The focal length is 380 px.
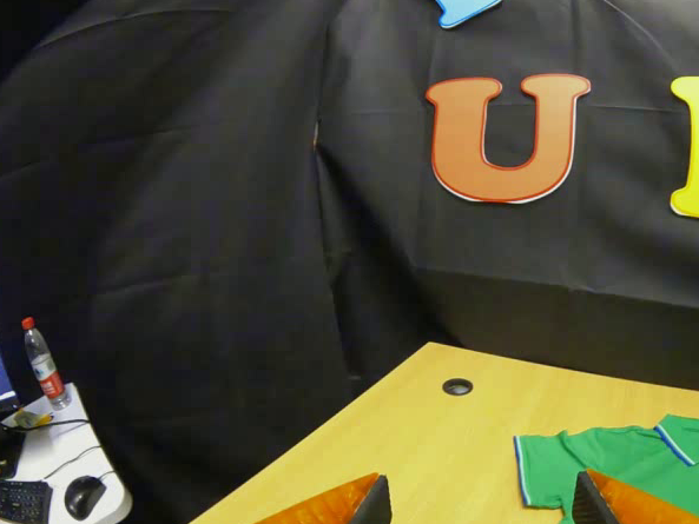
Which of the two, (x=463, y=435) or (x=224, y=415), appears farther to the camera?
(x=224, y=415)

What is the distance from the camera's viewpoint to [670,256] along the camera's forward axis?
423 millimetres

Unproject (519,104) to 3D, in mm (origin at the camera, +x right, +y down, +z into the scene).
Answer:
(264, -333, 572)

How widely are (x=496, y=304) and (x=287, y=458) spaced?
0.463 metres

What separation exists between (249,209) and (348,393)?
0.524 metres

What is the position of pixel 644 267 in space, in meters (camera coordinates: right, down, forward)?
(0.447, -0.008, 0.454)

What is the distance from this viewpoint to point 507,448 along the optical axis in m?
0.395

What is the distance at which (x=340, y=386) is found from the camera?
845mm

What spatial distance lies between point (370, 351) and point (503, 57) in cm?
75.5

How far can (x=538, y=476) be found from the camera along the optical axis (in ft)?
1.066

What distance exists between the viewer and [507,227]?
0.606 metres

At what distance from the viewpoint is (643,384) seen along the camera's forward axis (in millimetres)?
469

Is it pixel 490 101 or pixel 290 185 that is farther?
pixel 290 185

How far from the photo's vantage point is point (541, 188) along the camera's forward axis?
562 millimetres

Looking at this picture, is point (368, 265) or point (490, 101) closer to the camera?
point (490, 101)

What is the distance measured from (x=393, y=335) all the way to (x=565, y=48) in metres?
0.748

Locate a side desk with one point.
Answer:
(61,482)

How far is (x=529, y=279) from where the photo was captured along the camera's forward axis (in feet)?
1.928
